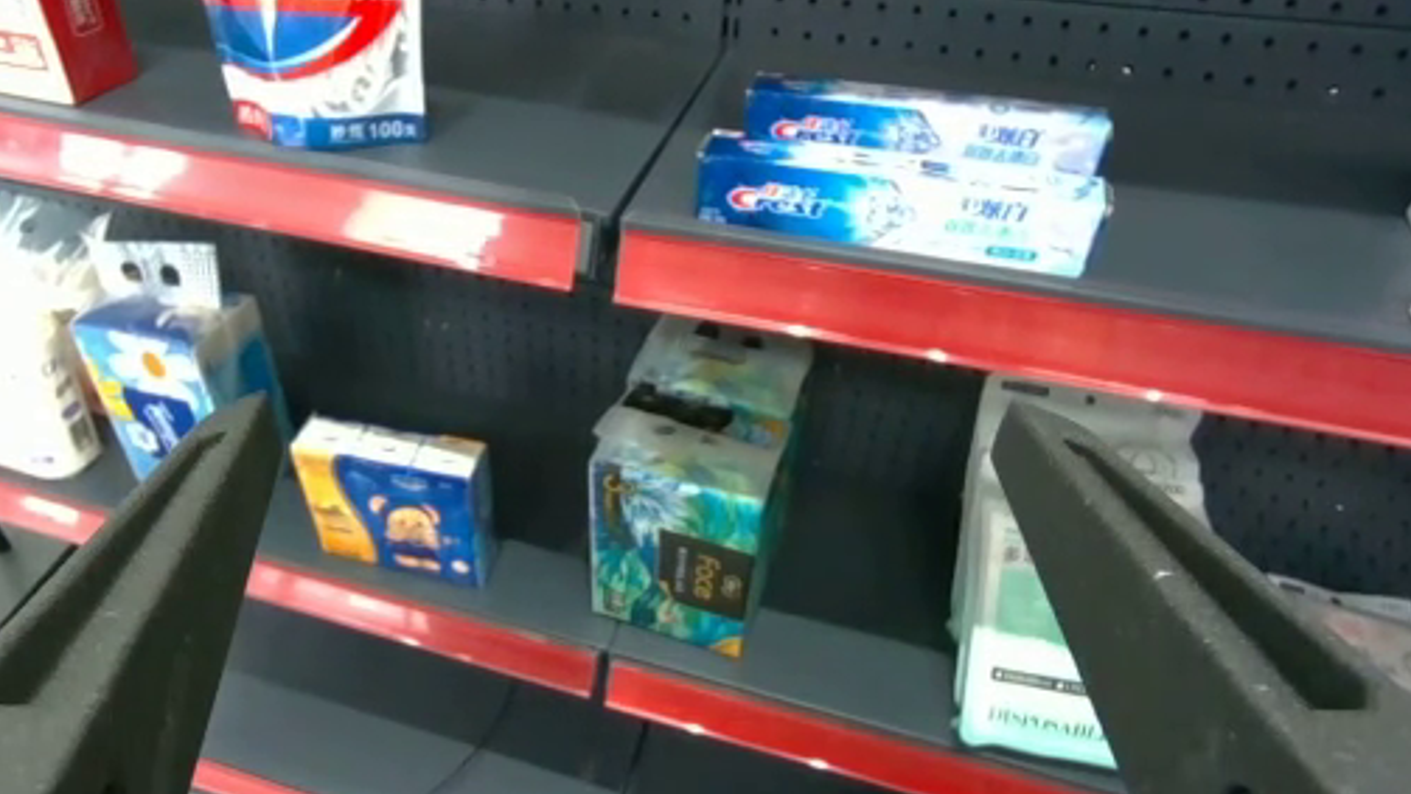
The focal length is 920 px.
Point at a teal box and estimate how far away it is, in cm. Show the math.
Location: (178, 360)
Opposite edges: (102, 395), (268, 353)
Size in the image = √((268 − 102)² + (395 − 353)²) = 171 px
Actual size ≈ 14.7 cm
Distance = focal length × actual size ÷ size in the image = 920 × 14.7 ÷ 171 = 79.1 cm
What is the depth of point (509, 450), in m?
0.94
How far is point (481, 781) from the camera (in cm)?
103.6
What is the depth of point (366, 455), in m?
0.73
